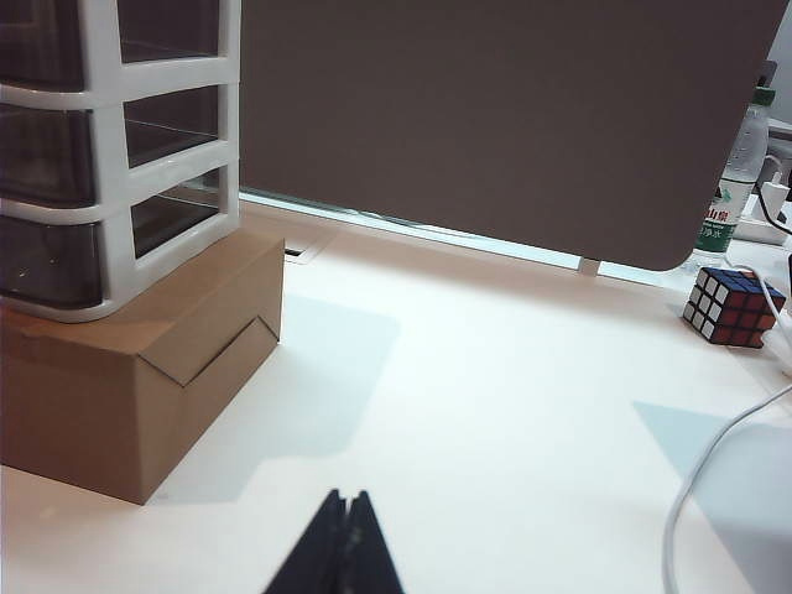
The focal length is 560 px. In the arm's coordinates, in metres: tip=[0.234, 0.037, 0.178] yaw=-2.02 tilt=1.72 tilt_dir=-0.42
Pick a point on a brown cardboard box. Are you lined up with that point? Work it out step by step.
Brown cardboard box: at (108, 399)
Spot straight below the gripper: below the picture
Gap right in the picture ≈ -0.116 m
Gap up in the picture ≈ 0.145 m
Picture right, in the arm's axes = (cos(yaw), sin(yaw)) = (cos(-2.02), sin(-2.02)) = (-0.434, -0.901)
Picture up, in the arm's axes = (-sin(yaw), cos(yaw)) = (0.901, -0.434)
Move = gap right × picture right + gap up × picture up = -0.116 × (-0.434, -0.901) + 0.145 × (0.901, -0.434) = (0.181, 0.042) m
Target = tip + move = (0.234, 0.037) + (0.181, 0.042) = (0.415, 0.079) m
Length of the move = √(0.181² + 0.042²) = 0.186 m
Lined up (within 0.02 m)? 0.186 ≥ 0.02, so no
